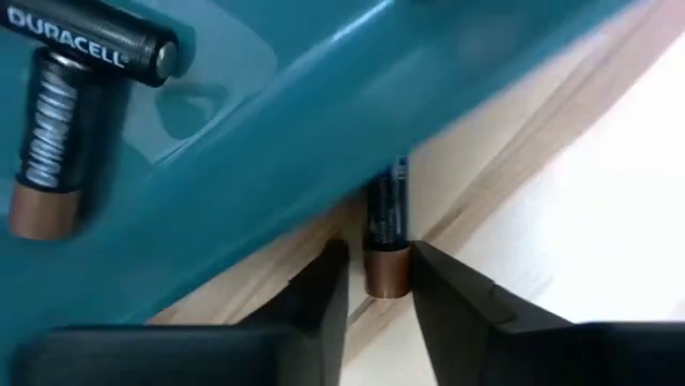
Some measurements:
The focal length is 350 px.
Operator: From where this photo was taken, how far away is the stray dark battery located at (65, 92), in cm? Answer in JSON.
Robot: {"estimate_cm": 8.7}
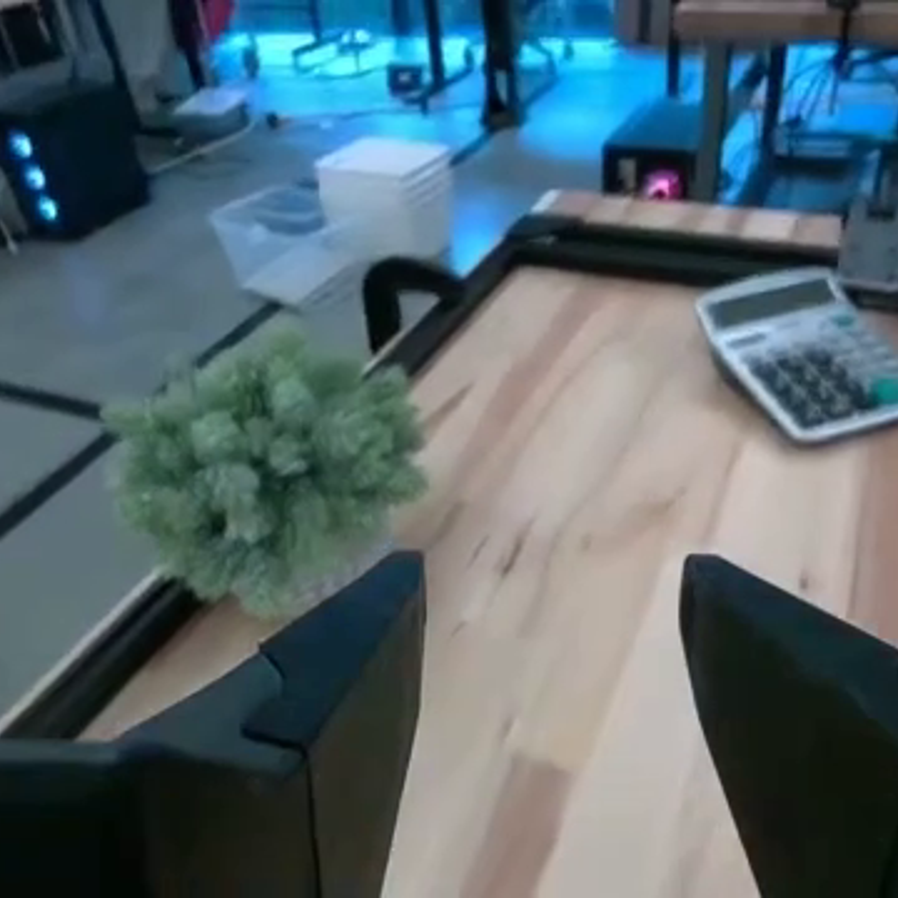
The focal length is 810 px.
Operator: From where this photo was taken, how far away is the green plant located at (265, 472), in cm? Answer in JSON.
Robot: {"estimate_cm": 37.2}
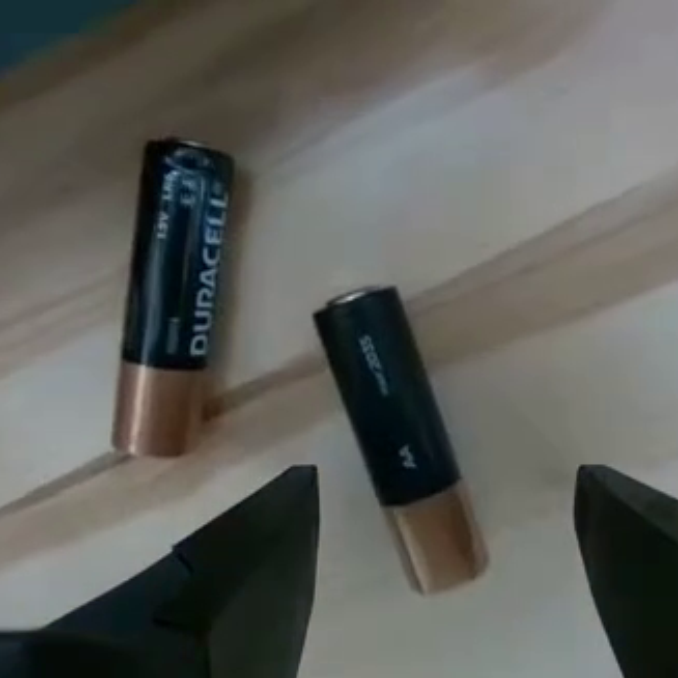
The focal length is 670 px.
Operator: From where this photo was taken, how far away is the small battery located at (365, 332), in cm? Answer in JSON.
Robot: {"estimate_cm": 11.0}
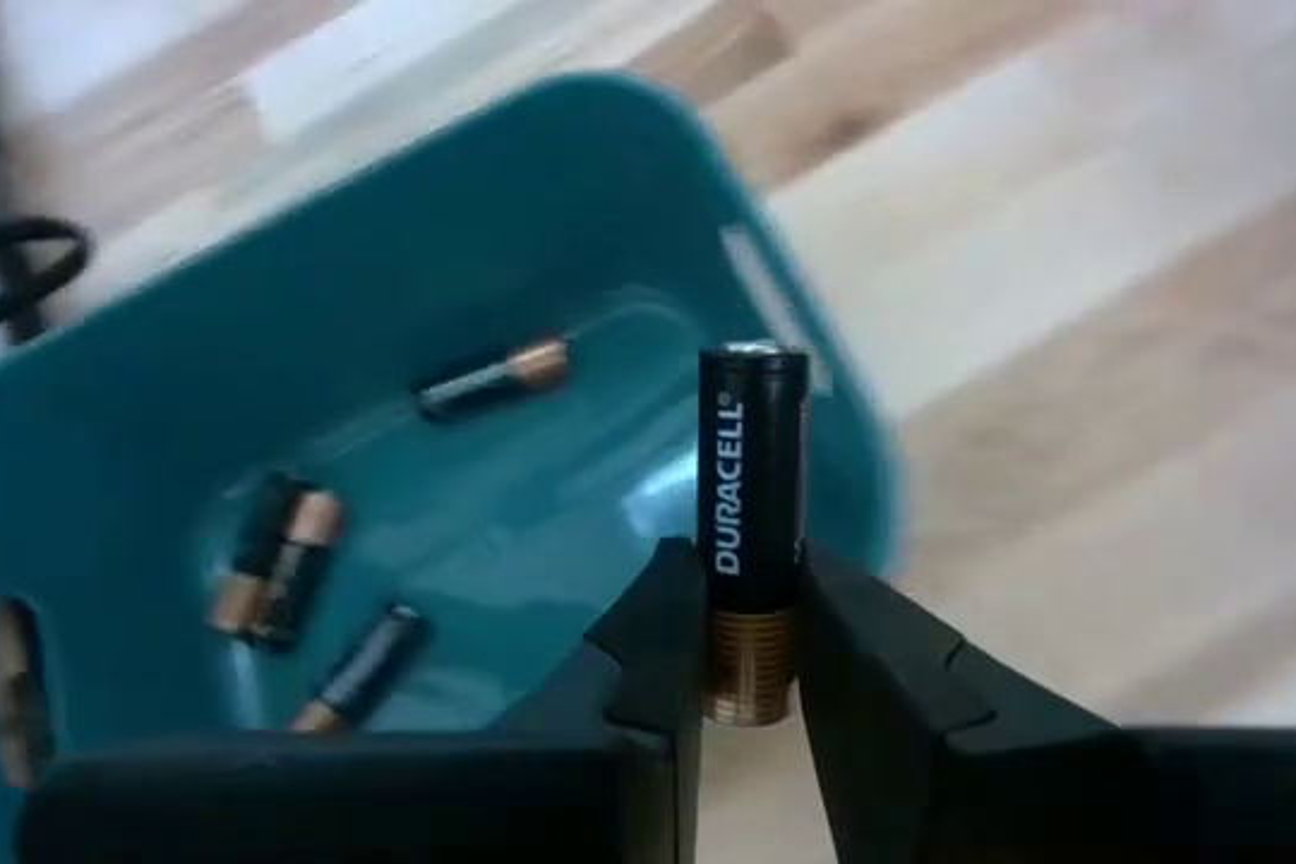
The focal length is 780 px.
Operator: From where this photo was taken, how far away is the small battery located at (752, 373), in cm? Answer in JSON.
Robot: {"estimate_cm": 9.8}
